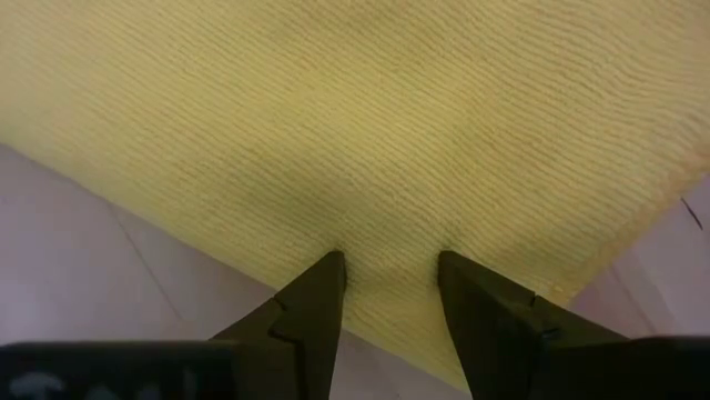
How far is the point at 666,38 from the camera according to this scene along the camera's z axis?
0.342ft

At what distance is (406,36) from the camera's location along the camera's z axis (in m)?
0.11

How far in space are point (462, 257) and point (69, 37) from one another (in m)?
0.13

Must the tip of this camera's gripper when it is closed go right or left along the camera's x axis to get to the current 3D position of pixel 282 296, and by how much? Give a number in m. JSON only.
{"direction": "left", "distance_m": 0.026}

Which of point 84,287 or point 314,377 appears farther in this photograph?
point 84,287

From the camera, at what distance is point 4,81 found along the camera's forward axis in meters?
0.10

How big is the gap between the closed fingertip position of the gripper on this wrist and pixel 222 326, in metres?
0.06

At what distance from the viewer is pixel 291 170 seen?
0.10 metres

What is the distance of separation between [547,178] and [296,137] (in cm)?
7.4

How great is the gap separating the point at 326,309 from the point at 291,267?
0.109 ft

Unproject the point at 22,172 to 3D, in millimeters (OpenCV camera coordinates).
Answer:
(-99, -9, 105)

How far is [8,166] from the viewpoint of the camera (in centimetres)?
10.5

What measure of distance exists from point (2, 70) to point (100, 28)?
0.03 metres

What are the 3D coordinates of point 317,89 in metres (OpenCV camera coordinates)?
(-0.012, -0.034, 0.108)

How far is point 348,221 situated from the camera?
0.11 meters

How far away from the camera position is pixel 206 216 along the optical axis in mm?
106

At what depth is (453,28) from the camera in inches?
4.23

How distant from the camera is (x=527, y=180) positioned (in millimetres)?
105

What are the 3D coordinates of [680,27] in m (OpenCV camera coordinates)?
(0.094, -0.051, 0.104)

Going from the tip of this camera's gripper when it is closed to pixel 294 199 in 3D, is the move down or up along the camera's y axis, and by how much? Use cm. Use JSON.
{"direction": "up", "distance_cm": 1.9}

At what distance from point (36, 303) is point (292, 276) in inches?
3.06

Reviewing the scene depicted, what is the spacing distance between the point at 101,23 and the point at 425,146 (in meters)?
0.10

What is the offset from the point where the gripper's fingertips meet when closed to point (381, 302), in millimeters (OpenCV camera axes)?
(-3, 11, -2)

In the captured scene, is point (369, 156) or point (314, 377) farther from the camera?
point (369, 156)
